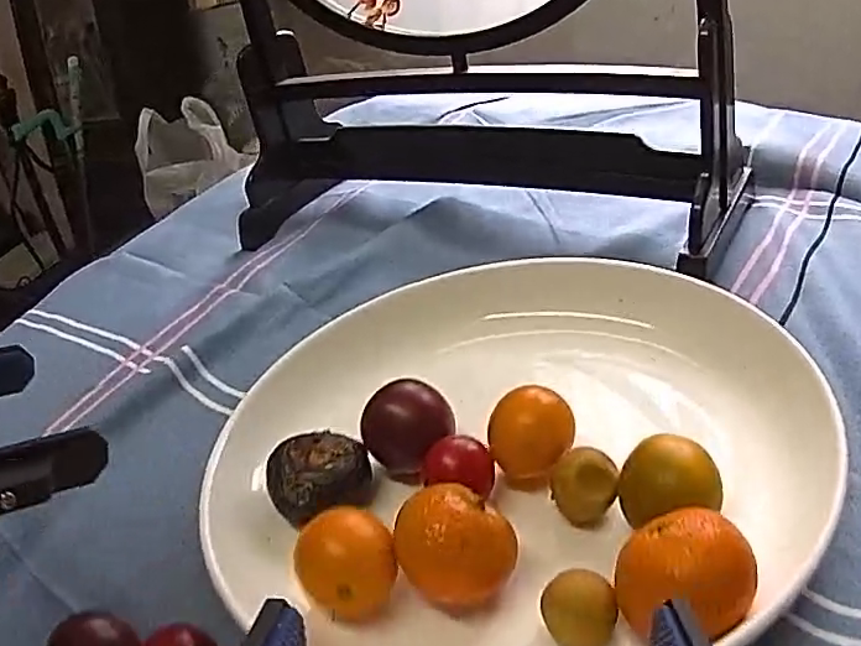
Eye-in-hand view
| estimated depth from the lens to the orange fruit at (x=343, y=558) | 25.2 cm |
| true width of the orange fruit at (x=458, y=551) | 4.4 cm |
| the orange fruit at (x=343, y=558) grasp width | 3.8 cm |
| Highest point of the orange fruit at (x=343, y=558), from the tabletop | 4.1 cm |
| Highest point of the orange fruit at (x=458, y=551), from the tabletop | 4.2 cm |
